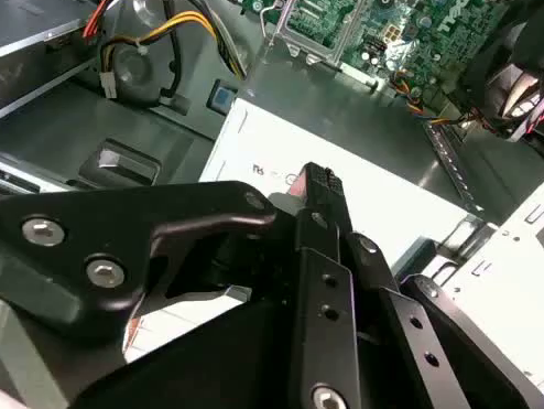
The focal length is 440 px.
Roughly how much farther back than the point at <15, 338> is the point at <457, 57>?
The gap is 23.9cm.
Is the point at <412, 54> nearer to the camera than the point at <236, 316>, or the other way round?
The point at <236, 316> sits closer.
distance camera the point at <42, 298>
6.8cm or so.
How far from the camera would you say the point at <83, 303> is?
6.6cm.
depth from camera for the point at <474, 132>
29.4cm.
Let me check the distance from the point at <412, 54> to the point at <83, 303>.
I get 30.2cm.
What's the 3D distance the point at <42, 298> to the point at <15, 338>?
1.0cm or so.
